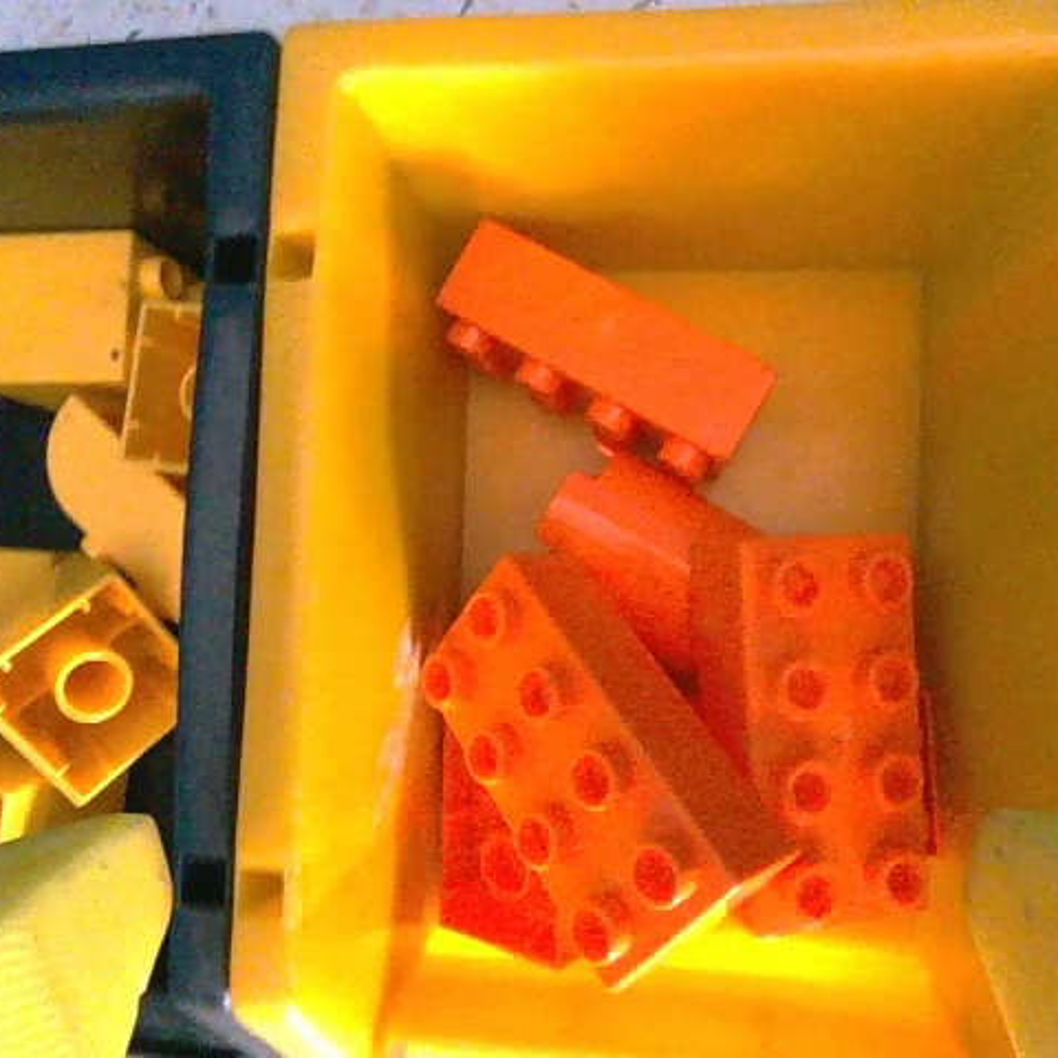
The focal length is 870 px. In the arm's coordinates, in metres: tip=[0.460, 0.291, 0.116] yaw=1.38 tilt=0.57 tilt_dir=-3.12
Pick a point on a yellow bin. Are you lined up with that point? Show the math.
Yellow bin: at (351, 552)
Spot straight below the gripper: (597, 790)
Offset right in the picture ≈ -0.036 m
Offset up in the picture ≈ 0.037 m
Picture right, in the arm's axes = (cos(yaw), sin(yaw)) = (cos(1.38), sin(1.38)) = (0.190, 0.982)
Picture up, in the arm's axes = (-sin(yaw), cos(yaw)) = (-0.982, 0.190)
Move = offset right × picture right + offset up × picture up = -0.036 × (0.190, 0.982) + 0.037 × (-0.982, 0.190) = (-0.043, -0.028) m
Goal = tip + move = (0.460, 0.291) + (-0.043, -0.028) = (0.417, 0.263) m
Length of the move = √((-0.043)² + (-0.028)²) = 0.051 m
Lined up (within 0.02 m)? 0.051 ≥ 0.02, so no
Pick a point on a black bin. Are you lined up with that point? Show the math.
Black bin: at (241, 177)
Spot straight below the gripper: (597, 790)
Offset right in the picture ≈ -0.048 m
Offset up in the picture ≈ 0.091 m
Picture right, in the arm's axes = (cos(yaw), sin(yaw)) = (cos(1.38), sin(1.38)) = (0.190, 0.982)
Picture up, in the arm's axes = (-sin(yaw), cos(yaw)) = (-0.982, 0.190)
Move = offset right × picture right + offset up × picture up = -0.048 × (0.190, 0.982) + 0.091 × (-0.982, 0.190) = (-0.098, -0.030) m
Goal = tip + move = (0.460, 0.291) + (-0.098, -0.030) = (0.362, 0.261) m
Length of the move = √((-0.098)² + (-0.030)²) = 0.102 m
Lined up (within 0.02 m)? 0.102 ≥ 0.02, so no
